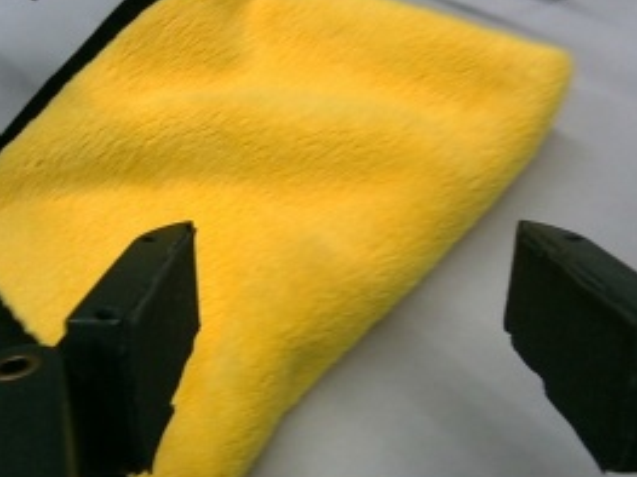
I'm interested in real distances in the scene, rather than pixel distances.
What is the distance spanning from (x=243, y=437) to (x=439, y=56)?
0.130 metres

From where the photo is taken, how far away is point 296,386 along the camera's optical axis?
0.141 meters

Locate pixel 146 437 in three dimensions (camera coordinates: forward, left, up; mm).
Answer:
(70, 23, -26)

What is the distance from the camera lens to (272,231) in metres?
0.156

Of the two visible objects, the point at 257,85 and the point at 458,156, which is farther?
the point at 257,85

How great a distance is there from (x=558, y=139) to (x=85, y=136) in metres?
0.162

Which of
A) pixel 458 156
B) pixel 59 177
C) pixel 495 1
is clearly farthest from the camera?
pixel 495 1

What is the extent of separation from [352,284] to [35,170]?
0.119 m

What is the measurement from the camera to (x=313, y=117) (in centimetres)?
16.4

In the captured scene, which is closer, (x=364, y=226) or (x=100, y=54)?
(x=364, y=226)

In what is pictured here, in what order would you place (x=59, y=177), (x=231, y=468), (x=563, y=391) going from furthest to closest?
1. (x=59, y=177)
2. (x=231, y=468)
3. (x=563, y=391)

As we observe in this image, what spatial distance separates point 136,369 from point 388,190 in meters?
0.101

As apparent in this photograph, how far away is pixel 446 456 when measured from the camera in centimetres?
13.4

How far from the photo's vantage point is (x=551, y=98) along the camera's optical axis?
15.9cm

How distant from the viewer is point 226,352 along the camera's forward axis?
0.139m

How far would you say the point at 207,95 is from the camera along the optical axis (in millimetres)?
177

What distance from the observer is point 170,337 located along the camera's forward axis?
81 millimetres

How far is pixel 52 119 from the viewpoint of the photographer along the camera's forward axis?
18.0 centimetres

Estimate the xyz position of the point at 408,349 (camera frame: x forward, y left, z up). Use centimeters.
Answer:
(15.0, -2.5, -3.1)

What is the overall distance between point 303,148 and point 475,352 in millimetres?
78

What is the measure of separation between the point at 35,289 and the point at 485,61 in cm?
16.1

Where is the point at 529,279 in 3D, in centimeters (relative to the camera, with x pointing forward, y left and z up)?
(9.1, -3.6, -0.7)

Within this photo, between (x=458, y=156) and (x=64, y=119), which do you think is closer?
(x=458, y=156)
